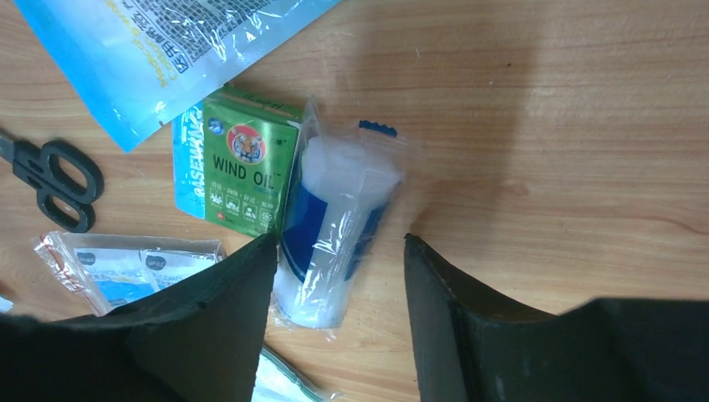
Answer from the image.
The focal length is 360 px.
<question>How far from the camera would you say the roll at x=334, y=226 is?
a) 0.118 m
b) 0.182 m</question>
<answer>a</answer>
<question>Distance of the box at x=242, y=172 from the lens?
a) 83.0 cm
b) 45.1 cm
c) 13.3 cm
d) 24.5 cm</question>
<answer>c</answer>
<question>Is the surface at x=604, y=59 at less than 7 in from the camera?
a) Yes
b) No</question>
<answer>a</answer>
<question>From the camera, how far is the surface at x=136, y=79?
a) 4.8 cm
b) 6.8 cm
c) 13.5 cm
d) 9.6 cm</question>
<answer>c</answer>
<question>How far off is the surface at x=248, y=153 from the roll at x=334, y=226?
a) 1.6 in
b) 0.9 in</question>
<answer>a</answer>
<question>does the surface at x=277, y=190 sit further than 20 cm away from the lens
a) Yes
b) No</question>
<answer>b</answer>
